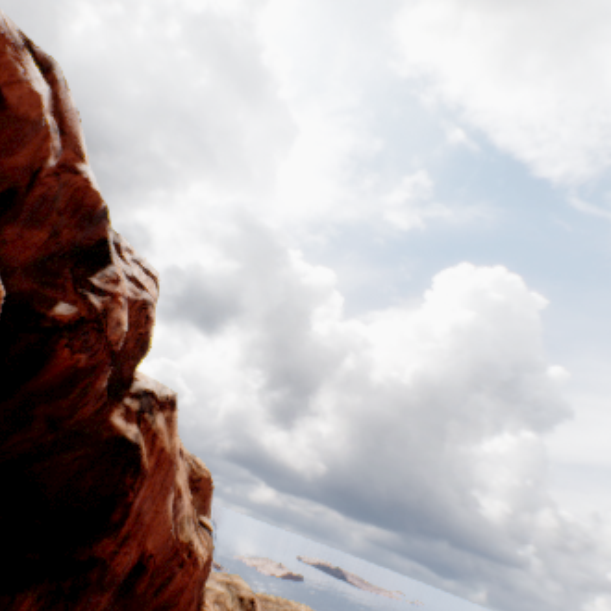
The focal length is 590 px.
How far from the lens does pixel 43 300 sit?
30.2 ft

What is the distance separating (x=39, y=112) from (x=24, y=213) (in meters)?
1.68

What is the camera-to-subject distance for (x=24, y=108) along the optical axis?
24.2ft

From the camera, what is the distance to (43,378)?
9226 mm

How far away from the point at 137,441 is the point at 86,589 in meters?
2.69

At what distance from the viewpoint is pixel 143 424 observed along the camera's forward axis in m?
11.9

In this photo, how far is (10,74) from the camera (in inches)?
279

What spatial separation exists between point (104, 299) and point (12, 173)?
3299mm

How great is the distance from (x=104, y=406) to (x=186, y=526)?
19.9 feet

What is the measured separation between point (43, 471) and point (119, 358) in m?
2.96

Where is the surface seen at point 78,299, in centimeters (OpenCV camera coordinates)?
(-390, -11, 991)

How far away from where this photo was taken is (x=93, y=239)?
36.8 ft

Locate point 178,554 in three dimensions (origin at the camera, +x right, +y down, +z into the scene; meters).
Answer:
(-3.05, 5.93, 13.92)

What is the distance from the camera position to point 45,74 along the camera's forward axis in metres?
8.06

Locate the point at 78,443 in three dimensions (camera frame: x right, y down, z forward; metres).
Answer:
(-4.04, 2.45, 10.28)

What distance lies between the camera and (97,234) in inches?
443

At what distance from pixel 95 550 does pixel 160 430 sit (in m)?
2.65

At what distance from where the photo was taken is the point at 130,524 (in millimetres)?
11431
